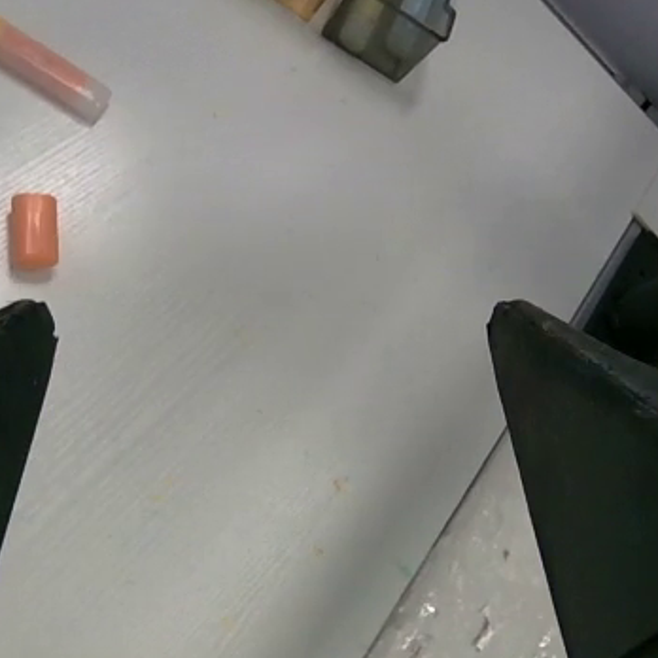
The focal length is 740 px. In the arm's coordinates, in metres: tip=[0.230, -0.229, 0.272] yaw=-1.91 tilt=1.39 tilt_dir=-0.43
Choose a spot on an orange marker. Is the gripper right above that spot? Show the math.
Orange marker: at (0, 42)
Going straight down, the gripper lands at: (63, 494)
Offset right in the picture ≈ -0.073 m
Offset up in the picture ≈ 0.245 m
Picture right, in the arm's axes = (cos(yaw), sin(yaw)) = (cos(-1.91), sin(-1.91)) = (-0.333, -0.943)
Picture up, in the arm's axes = (-sin(yaw), cos(yaw)) = (0.943, -0.333)
Move = offset right · picture right + offset up · picture up = -0.073 · (-0.333, -0.943) + 0.245 · (0.943, -0.333) = (0.255, -0.013) m
Goal = tip + move = (0.230, -0.229) + (0.255, -0.013) = (0.485, -0.242) m
Length of the move = √(0.255² + (-0.013)²) = 0.255 m
Lined up (within 0.02 m)? 0.255 ≥ 0.02, so no
